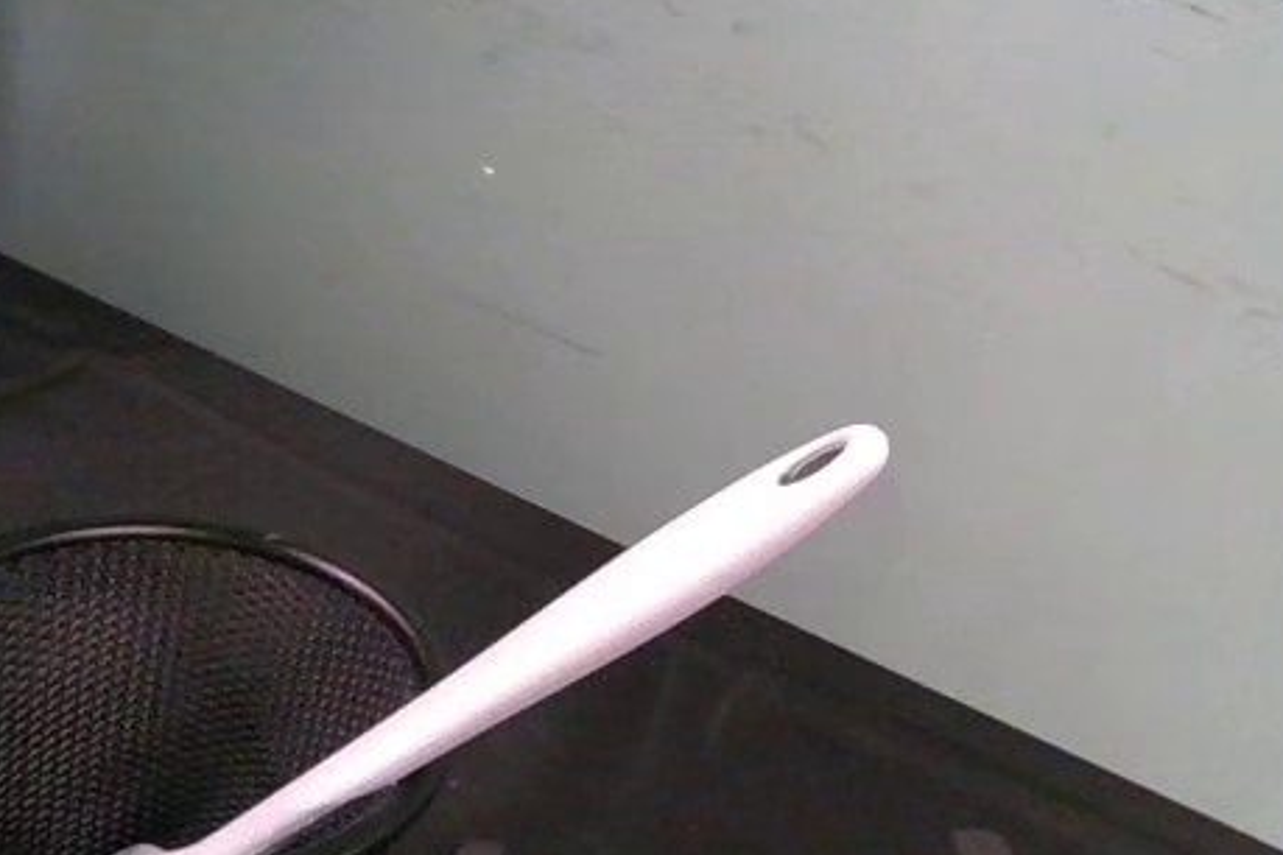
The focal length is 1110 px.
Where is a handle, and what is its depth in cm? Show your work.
Location: (700, 554)
Edges: (511, 633), (550, 694)
Span in pixels = √((550 - 511)² + (694 - 633)²) = 72 px
Physical span ≈ 1.0 cm
Depth = focal length × physical span / span in pixels = 1110 × 1.0 / 72 = 15.4 cm
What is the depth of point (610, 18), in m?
0.673
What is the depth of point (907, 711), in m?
0.407
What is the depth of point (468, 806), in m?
0.316
